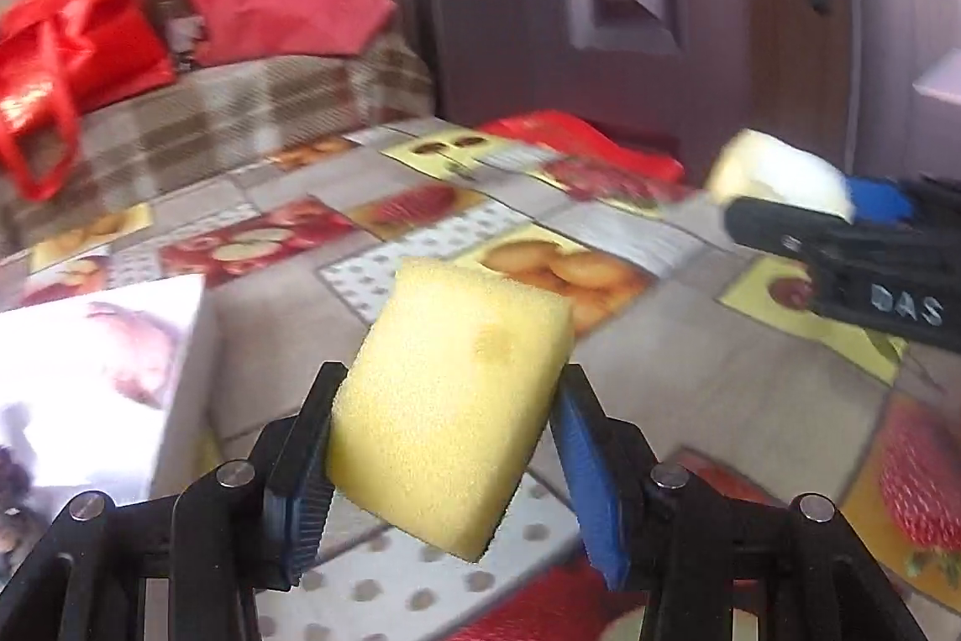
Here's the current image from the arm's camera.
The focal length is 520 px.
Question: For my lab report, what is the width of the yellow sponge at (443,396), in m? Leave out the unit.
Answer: 0.040

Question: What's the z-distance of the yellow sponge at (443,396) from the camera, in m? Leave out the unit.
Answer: 0.097

